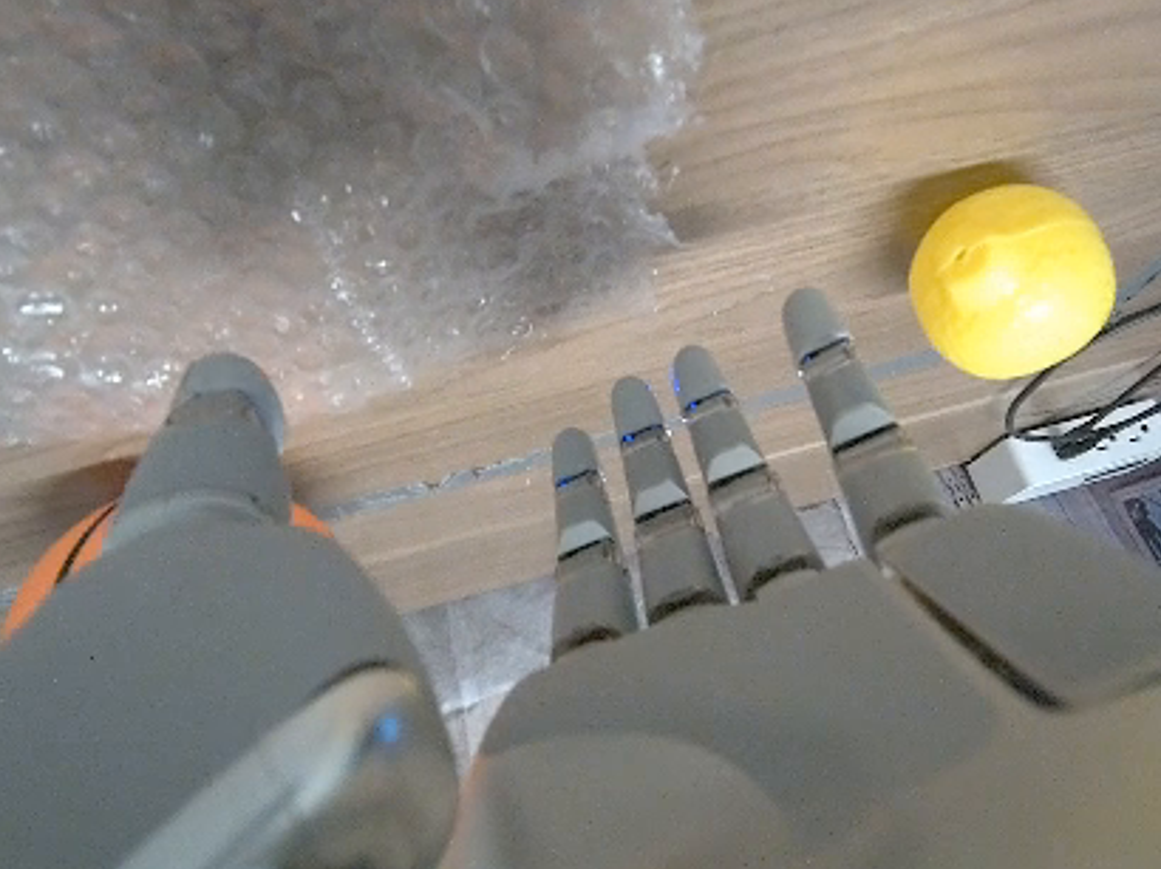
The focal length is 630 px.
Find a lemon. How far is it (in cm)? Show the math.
Pixel: (1012, 278)
Endpoints: (969, 195), (1052, 362)
Size in the image = √((1052 − 969)² + (362 − 195)²) = 186 px
True size ≈ 5.9 cm
Distance = focal length × true size ÷ size in the image = 630 × 5.9 ÷ 186 = 20.0 cm
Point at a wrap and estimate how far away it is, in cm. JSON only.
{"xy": [143, 157], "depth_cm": 13.7}
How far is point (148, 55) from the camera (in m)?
0.120
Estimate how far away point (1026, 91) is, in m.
0.187
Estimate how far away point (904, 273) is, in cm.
26.1
